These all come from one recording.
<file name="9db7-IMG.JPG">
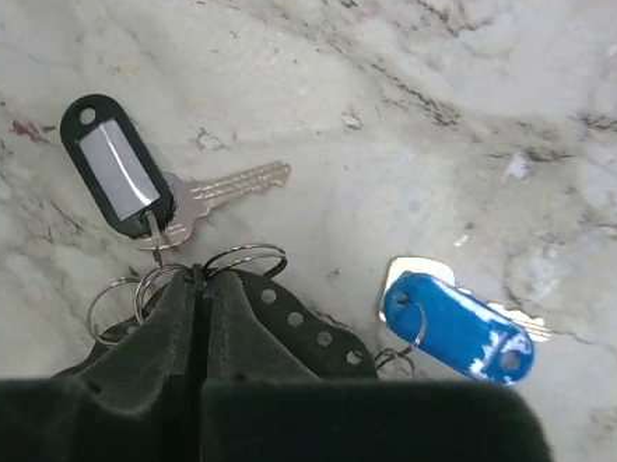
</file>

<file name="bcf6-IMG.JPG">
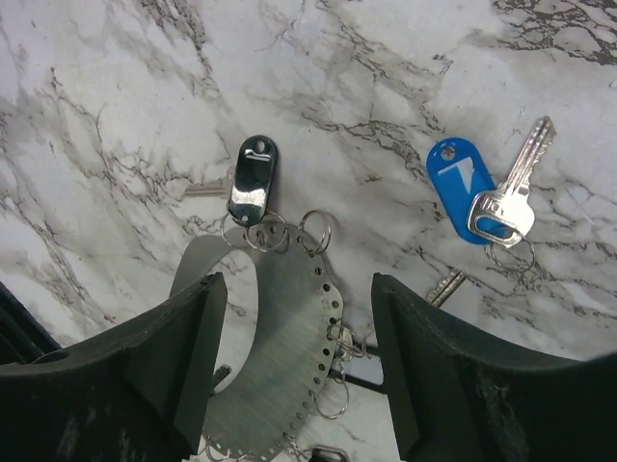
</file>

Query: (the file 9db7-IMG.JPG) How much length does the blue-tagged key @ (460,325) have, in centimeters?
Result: 5.0
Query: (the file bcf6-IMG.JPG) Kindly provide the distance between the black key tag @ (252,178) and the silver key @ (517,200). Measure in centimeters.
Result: 12.5
